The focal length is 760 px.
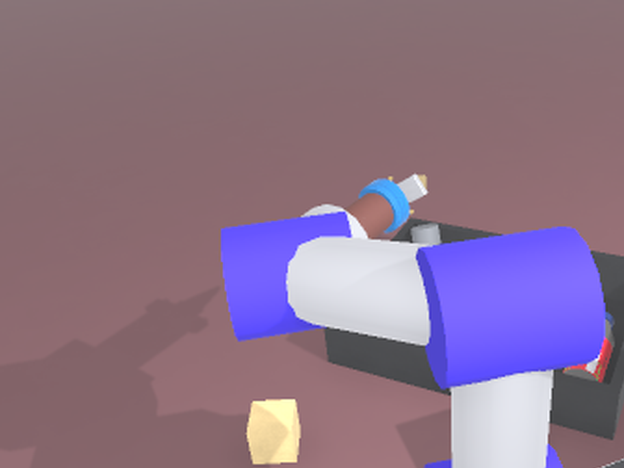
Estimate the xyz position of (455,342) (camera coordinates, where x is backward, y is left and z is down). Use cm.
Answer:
(-48.3, -9.3, 7.1)

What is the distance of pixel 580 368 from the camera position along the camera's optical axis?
0.929 meters

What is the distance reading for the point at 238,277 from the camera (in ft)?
2.069

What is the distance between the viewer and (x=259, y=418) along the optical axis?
0.926m

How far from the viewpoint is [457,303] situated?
0.482 m

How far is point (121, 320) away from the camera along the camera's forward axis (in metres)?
1.230

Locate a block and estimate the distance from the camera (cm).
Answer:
(273, 431), 90.4 cm

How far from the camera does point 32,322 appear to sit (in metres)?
1.254

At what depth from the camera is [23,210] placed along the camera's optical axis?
1.598 m

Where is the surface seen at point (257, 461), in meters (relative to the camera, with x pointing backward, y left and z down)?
(-0.932, 0.066, 0.278)

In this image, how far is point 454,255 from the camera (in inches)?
19.92
